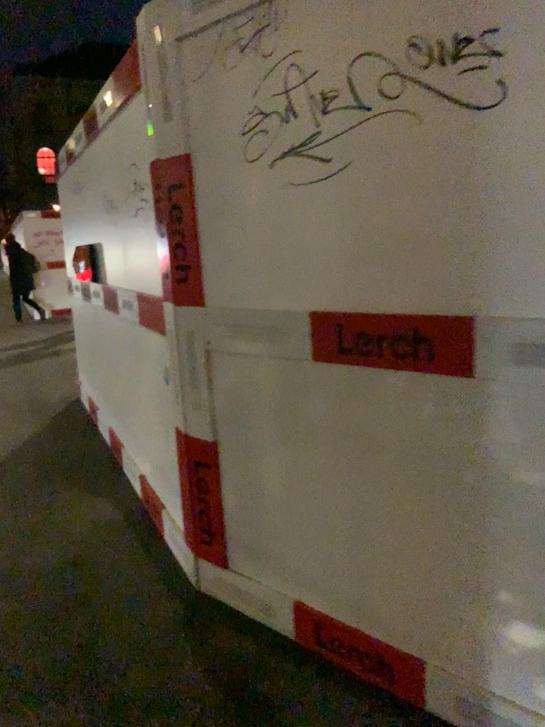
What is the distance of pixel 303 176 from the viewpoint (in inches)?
67.7

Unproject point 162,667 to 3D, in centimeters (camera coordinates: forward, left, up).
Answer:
(197, 35, -101)

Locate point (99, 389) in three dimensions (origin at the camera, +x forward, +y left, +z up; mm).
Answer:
(4133, 1167, -228)

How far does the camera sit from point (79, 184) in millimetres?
4484

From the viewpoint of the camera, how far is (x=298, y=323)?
1827 mm

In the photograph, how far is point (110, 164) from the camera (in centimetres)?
312

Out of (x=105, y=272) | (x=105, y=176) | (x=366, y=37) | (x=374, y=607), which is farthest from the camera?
(x=105, y=272)

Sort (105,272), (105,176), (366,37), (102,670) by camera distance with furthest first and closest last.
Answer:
(105,272), (105,176), (102,670), (366,37)

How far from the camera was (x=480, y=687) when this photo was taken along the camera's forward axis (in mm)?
1606

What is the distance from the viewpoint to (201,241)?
2092 millimetres

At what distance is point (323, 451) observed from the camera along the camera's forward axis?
1.87m

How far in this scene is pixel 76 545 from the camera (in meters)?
2.82

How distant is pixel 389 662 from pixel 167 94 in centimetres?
194

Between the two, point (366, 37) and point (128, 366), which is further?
point (128, 366)

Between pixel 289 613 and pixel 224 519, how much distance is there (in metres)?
0.41

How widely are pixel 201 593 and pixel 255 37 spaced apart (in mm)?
1970

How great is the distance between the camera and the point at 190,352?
7.29 ft

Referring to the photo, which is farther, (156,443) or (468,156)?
(156,443)

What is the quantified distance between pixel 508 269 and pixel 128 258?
2112mm

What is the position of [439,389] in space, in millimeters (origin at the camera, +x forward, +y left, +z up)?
(1542, -427, -85)

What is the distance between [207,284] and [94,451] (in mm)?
2395

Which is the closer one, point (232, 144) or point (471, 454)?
point (471, 454)

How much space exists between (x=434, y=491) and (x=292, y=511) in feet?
1.84
